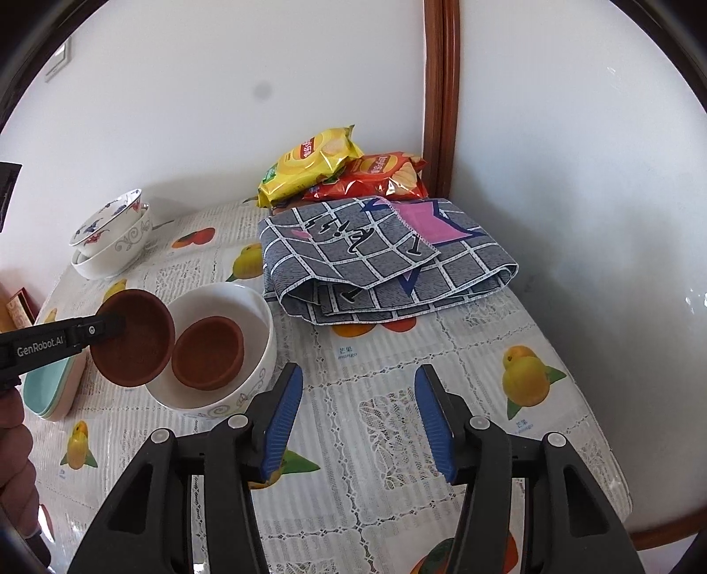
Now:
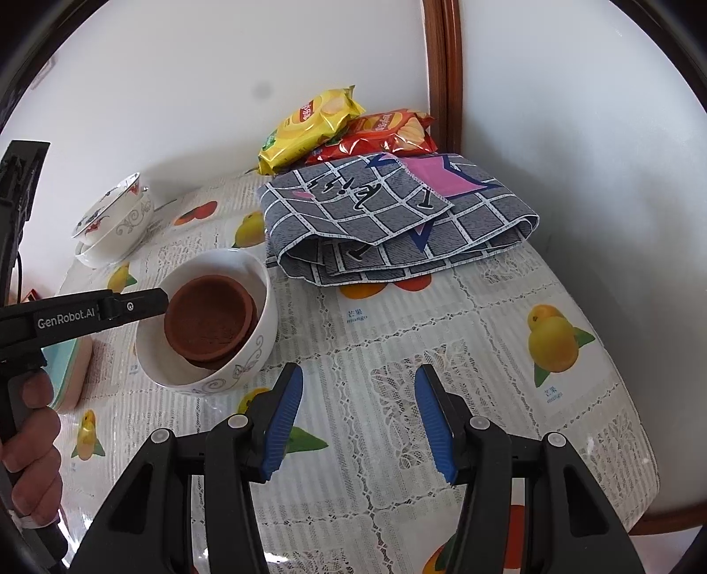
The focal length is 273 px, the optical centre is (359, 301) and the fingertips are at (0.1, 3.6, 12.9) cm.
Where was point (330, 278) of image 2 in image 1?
[324, 317]
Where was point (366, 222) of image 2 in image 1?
[359, 266]
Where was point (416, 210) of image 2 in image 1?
[405, 256]
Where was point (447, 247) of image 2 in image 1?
[432, 292]
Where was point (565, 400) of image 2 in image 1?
[535, 430]
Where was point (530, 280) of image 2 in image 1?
[507, 323]
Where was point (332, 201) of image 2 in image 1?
[328, 243]
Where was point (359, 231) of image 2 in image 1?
[352, 275]
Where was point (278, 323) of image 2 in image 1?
[276, 357]
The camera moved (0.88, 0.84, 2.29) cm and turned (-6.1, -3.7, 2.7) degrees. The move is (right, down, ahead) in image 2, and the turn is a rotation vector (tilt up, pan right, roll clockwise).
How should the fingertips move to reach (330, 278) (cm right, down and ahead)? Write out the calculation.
Match in image 1: (324, 317)
Lens distortion: small
With the camera's turn undone = (324, 317) rotated by (6.1, 3.7, -2.7) degrees = (342, 289)
Shift in x = 342 − 330 = 12 px
Pixels from centre = 342 − 359 = -17 px
Depth = (focal length × move right − pixels from centre × move ahead) ÷ shift = (273 × 0.88 − (-17) × 2.29) ÷ 12 = (240.24 − (-38.93)) ÷ 12 = 279.17 ÷ 12 = 23.3 cm
Right of the camera = (x − centre x) × depth ÷ focal length = (330 − 359) × 23.3 ÷ 273 = -2.5 cm
Down from the camera = (y − centre y) × depth ÷ focal length = (278 − 301) × 23.3 ÷ 273 = -2.0 cm
Offset = (right, down, depth) − fingertips = (-2.5, -2.0, 23.3) − (0.1, 3.6, 12.9) = (-2.6, -5.6, 10.4) cm
Is that point where the fingertips would close? no
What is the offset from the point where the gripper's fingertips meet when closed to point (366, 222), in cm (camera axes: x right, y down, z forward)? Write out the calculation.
Match in image 1: (359, 266)
Lens distortion: too large to triangulate
Depth ≈ 25.1 cm
Right of the camera ≈ 0.7 cm
Down from the camera ≈ -7.5 cm
Offset = (right, down, depth) − fingertips = (0.7, -7.5, 25.1) − (0.1, 3.6, 12.9) = (0.6, -11.1, 12.2) cm
Is that point where the fingertips would close? no
